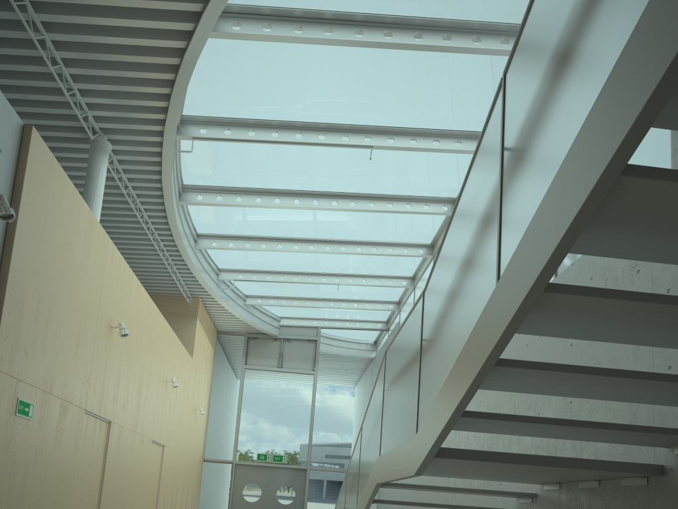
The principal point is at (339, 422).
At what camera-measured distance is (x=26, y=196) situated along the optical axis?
4.65 meters

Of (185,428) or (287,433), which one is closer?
(185,428)

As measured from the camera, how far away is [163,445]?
10.3 metres

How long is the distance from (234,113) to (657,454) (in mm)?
6223

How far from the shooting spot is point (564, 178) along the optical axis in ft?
5.72

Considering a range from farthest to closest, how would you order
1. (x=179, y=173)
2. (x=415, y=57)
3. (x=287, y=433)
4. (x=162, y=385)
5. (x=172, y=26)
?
(x=287, y=433), (x=162, y=385), (x=179, y=173), (x=415, y=57), (x=172, y=26)

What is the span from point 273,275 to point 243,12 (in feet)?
22.5

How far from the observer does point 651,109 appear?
4.43 ft

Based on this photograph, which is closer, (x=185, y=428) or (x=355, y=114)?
(x=355, y=114)

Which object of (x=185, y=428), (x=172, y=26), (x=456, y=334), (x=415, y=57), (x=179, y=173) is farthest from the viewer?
(x=185, y=428)

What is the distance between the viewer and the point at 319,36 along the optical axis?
554cm

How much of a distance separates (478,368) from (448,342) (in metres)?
0.64

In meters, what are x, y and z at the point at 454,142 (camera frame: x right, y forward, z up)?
(1.52, 7.42, 3.69)

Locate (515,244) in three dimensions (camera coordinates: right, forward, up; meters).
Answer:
(0.68, 2.17, 0.69)

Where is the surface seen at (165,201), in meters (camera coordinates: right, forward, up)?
(-2.50, 8.11, 3.18)

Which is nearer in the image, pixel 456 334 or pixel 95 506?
pixel 456 334

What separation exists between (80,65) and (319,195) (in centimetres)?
407

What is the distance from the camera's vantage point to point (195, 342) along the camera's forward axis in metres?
12.5

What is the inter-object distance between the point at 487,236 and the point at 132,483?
7231mm

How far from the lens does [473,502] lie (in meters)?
7.20

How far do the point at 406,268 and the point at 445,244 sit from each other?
9039mm

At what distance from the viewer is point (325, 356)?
51.3ft

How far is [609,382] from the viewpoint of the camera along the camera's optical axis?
8.64 ft
